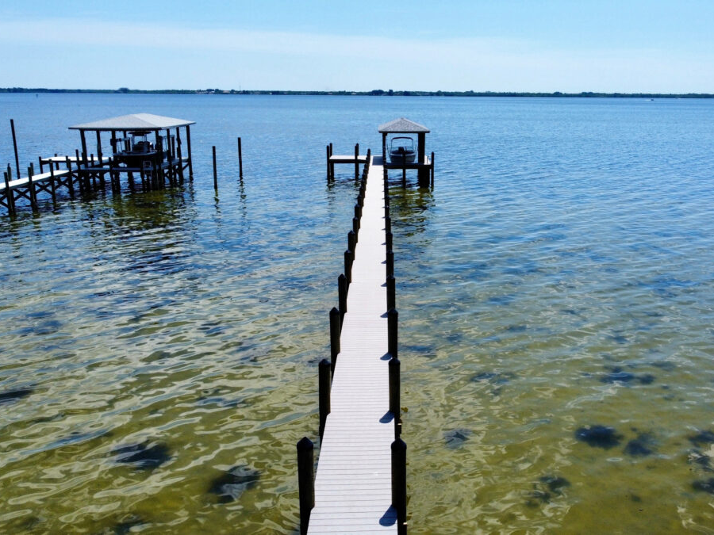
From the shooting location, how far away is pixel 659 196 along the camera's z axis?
3388cm

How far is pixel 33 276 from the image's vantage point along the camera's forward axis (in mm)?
19523

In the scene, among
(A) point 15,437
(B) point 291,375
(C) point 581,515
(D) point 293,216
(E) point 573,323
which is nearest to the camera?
(C) point 581,515

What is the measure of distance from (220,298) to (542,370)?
8335 millimetres

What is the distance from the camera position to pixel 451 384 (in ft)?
41.2

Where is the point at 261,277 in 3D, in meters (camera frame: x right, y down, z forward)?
(-2.69, 0.27, 19.53)

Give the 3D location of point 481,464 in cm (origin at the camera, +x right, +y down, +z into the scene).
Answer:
(182, 289, 1001)

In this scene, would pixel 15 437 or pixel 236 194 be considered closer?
pixel 15 437

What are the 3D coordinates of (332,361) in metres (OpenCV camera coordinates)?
(-0.41, 1.54, 11.33)

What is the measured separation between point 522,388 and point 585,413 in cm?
132

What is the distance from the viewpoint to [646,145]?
68305 mm

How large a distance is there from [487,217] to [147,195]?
56.2 feet

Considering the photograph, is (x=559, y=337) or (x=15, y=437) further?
(x=559, y=337)

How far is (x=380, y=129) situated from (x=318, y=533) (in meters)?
29.6

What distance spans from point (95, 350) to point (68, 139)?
66909mm

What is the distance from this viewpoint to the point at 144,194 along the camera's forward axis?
34.9m

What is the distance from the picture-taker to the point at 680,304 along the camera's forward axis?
1658 centimetres

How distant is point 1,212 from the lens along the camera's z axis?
30.3m

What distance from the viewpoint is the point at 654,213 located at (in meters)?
28.9

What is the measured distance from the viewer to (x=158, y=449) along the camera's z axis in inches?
415

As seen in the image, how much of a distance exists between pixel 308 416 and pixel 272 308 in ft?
18.3

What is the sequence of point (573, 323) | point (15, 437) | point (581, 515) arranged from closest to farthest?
point (581, 515)
point (15, 437)
point (573, 323)

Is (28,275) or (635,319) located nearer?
(635,319)
